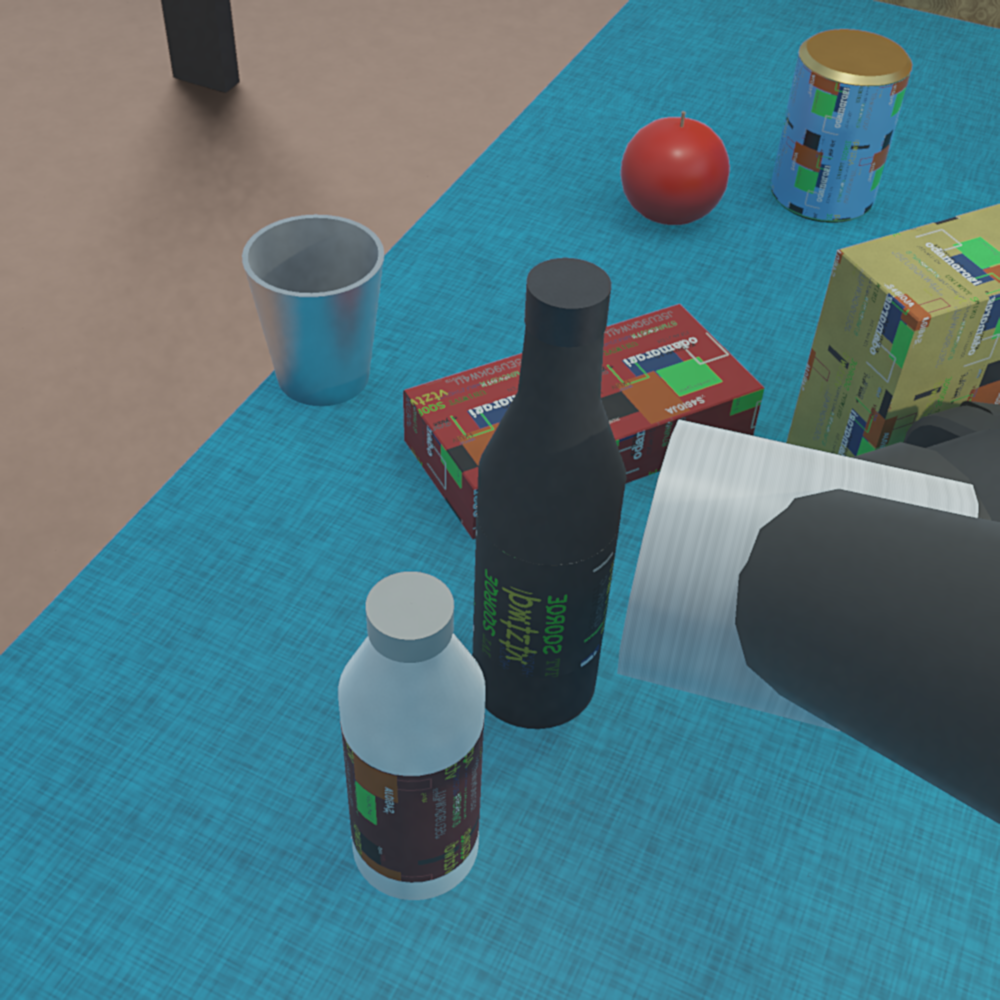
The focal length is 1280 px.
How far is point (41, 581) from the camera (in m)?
1.826
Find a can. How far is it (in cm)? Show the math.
Location: (839, 124)
Opposite edges: (815, 220), (862, 31)
Apparent span = sqrt((862 - 815)^2 + (220 - 31)^2) = 195 px
Real span ≈ 12.6 cm
Distance from the camera = focal length * real span / apparent span = 1280 * 12.6 / 195 = 82.7 cm
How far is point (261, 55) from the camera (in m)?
2.943
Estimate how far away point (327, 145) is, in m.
2.678
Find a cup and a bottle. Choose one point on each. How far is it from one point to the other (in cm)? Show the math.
Cup: at (317, 325), depth ≈ 69.3 cm
Bottle: at (412, 741), depth ≈ 45.2 cm
Difference across the image ≈ 19.2 cm
Depth difference = 69.3 - 45.2 = 24.1 cm
Total distance = sqrt(difference across the image^2 + depth difference^2) = sqrt(19.2^2 + 24.1^2) = 30.8 cm
